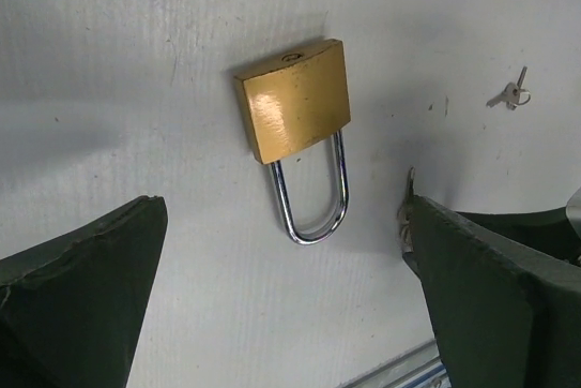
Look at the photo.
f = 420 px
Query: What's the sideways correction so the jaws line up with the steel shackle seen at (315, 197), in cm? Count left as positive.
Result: -1.7
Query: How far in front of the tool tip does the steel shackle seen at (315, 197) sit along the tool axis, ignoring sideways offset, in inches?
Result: 2.3
